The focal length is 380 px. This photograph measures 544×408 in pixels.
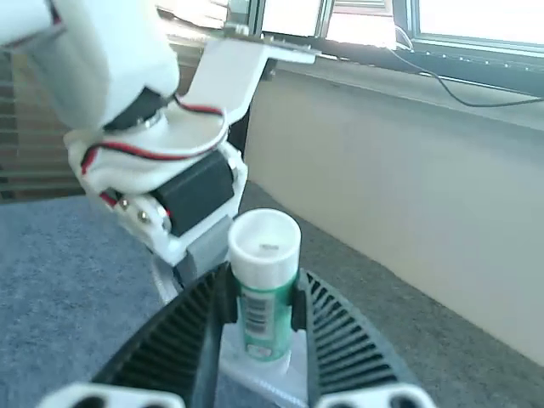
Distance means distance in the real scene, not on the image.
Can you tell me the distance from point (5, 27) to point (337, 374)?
0.114 m

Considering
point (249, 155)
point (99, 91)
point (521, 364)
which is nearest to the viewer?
point (99, 91)

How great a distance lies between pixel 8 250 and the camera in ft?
1.437

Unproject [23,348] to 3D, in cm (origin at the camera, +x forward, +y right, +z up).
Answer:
(32.0, -21.7, -12.0)

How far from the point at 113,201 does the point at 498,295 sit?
0.442m

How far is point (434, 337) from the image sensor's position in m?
0.432

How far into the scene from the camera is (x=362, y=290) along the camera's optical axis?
492 millimetres

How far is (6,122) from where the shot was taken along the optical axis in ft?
1.781

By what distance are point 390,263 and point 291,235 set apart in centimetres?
46.1

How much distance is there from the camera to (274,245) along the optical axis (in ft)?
0.364

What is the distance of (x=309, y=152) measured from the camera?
24.34 inches

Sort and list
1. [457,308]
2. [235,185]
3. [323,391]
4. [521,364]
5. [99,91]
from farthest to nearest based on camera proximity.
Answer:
1. [457,308]
2. [521,364]
3. [235,185]
4. [99,91]
5. [323,391]

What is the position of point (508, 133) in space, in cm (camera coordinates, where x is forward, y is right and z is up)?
(39.8, 23.4, 7.4)

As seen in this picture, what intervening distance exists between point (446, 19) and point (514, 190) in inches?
20.07

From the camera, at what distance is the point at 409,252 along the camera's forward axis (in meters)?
0.516

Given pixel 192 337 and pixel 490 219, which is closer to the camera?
pixel 192 337

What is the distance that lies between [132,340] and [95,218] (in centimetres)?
50.1

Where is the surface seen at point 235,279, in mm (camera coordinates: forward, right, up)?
(119, -14, -23)

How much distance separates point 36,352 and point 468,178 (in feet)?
1.511

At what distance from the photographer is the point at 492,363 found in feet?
1.342

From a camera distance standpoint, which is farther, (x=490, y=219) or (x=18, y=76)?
(x=18, y=76)

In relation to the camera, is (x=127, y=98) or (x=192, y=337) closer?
(x=192, y=337)

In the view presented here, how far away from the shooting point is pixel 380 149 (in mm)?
519
